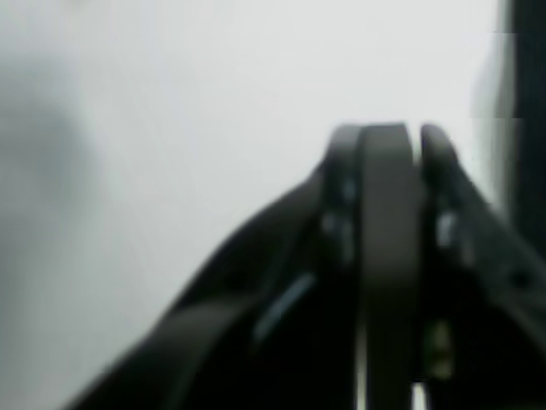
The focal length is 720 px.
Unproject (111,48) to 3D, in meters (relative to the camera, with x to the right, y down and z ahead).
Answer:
(-0.051, -0.051, 0.242)

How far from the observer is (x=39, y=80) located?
0.25m

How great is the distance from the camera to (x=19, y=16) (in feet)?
0.83

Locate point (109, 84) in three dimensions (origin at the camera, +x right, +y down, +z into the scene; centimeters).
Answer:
(-5.1, -3.9, 24.2)

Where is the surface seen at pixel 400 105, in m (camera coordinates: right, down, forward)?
(0.039, -0.030, 0.215)

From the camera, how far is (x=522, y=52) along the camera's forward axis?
0.21 meters

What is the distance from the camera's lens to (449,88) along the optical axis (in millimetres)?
212

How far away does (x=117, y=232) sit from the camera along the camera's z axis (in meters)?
0.24

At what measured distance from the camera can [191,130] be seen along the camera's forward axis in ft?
0.76

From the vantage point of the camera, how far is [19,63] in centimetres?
25.1

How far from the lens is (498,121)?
0.21 m

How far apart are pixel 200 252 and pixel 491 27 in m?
0.11

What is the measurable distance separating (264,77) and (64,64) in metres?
0.07

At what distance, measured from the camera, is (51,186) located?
0.24 meters
